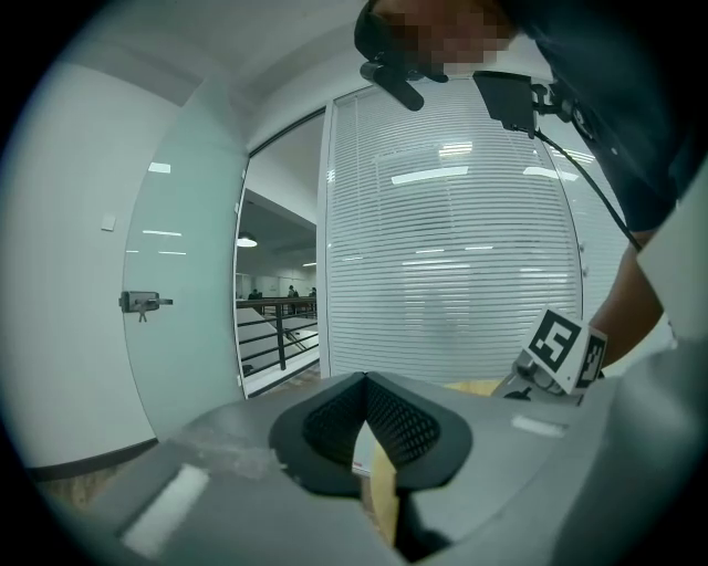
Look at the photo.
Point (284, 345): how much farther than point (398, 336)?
~132.1 centimeters
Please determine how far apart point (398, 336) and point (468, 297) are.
~29.9 centimeters
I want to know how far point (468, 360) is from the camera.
~52.4 centimeters
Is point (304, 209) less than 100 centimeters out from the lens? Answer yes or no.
No
